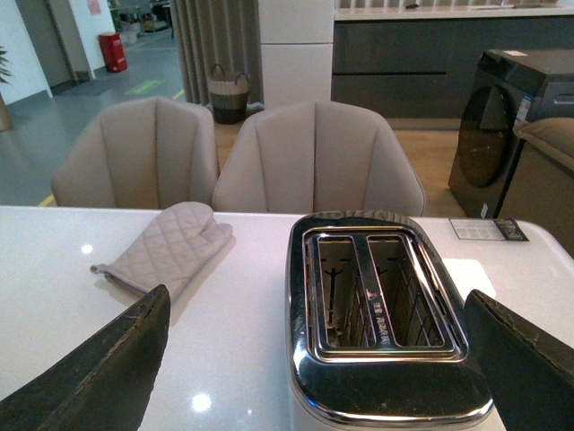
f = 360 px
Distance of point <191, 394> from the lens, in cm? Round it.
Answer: 44
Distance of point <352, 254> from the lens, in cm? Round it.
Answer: 38
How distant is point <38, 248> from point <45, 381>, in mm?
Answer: 766
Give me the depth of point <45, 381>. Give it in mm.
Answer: 65
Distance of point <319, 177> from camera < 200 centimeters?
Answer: Yes.
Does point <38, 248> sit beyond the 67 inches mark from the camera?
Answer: No.
